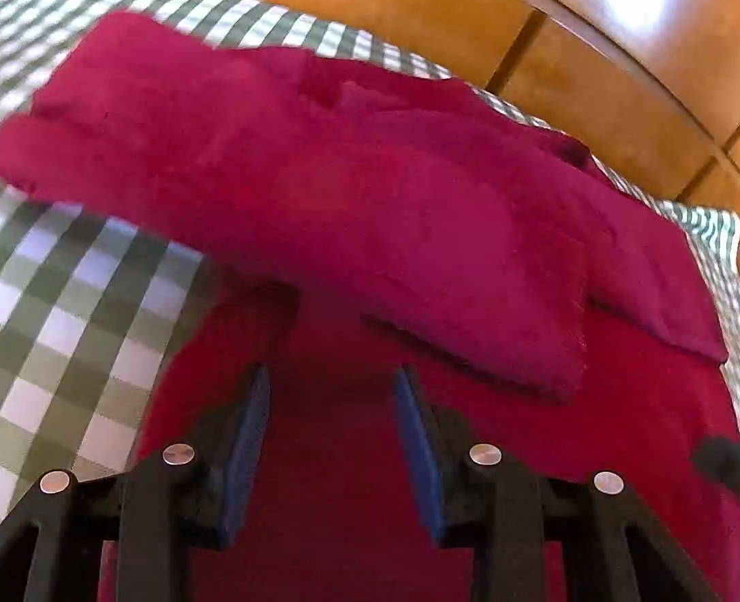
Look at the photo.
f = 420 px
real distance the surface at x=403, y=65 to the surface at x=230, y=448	37.1 cm.
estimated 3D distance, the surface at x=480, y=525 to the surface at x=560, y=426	12.0 cm.
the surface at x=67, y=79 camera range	13.5 cm.
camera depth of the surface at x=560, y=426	16.7 cm.
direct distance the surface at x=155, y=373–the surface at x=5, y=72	23.9 cm.
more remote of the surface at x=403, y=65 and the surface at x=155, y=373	The surface at x=403, y=65.
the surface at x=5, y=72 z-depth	16.3 cm.
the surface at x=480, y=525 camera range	6.7 cm.
